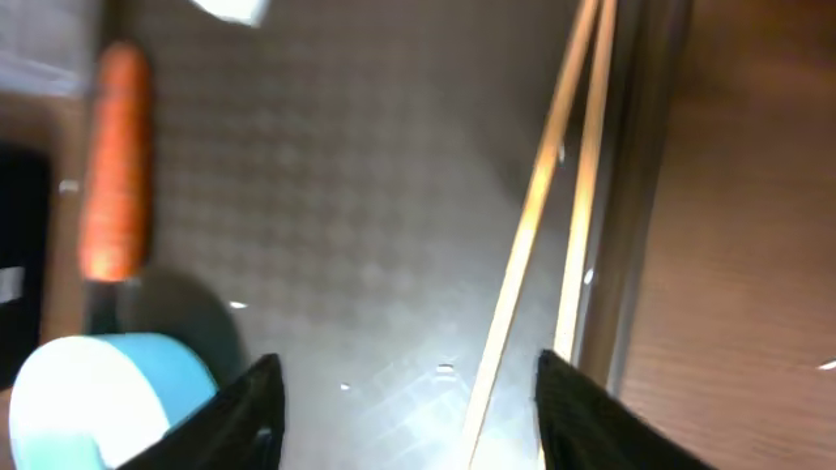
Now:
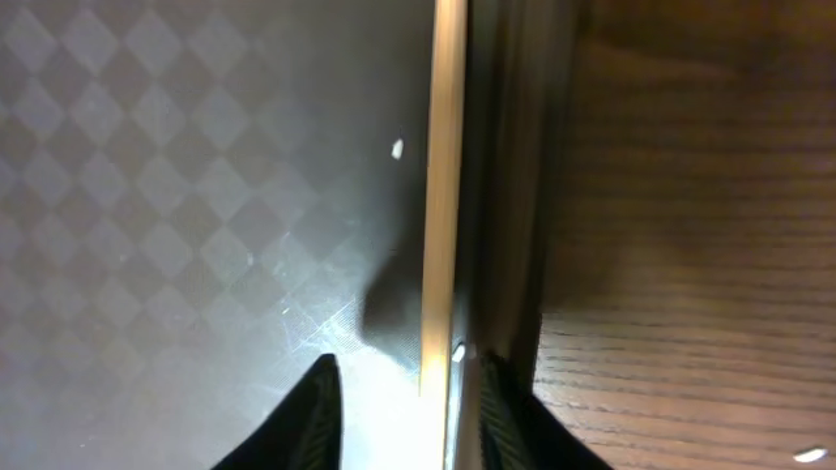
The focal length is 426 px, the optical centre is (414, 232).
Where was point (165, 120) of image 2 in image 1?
[427, 127]
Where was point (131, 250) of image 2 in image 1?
[391, 202]
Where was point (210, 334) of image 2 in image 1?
[432, 257]
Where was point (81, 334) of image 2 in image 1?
[348, 254]
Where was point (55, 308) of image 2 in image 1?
[335, 237]
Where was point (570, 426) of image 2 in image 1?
[670, 335]
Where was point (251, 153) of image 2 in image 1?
[476, 147]
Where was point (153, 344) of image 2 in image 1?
[393, 262]
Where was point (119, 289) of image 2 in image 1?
[379, 226]
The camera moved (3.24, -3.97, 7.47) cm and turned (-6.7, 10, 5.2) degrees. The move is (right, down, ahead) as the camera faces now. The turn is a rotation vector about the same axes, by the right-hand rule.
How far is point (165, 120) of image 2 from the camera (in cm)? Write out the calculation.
In image 1: (427, 127)
Lens distortion: small
Corrected for the turn = (427, 127) rotated by (6.7, -10, -5.2) degrees = (339, 73)
Disparity in x = 339 - 165 = 174 px
Pixels from centre = 339 - 414 = -75 px
Depth = (focal length * move right - pixels from centre * move ahead) / disparity = (426 * 3.24 - (-75) * 7.47) / 174 = (1380.24 - (-560.25)) / 174 = 1940.49 / 174 = 11.2 cm
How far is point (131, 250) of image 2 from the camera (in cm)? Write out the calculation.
In image 1: (391, 202)
Lens distortion: small
Corrected for the turn = (391, 202) rotated by (6.7, -10, -5.2) degrees = (309, 156)
Disparity in x = 309 - 131 = 178 px
Pixels from centre = 309 - 414 = -105 px
Depth = (focal length * move right - pixels from centre * move ahead) / disparity = (426 * 3.24 - (-105) * 7.47) / 178 = (1380.24 - (-784.35)) / 178 = 2164.59 / 178 = 12.2 cm
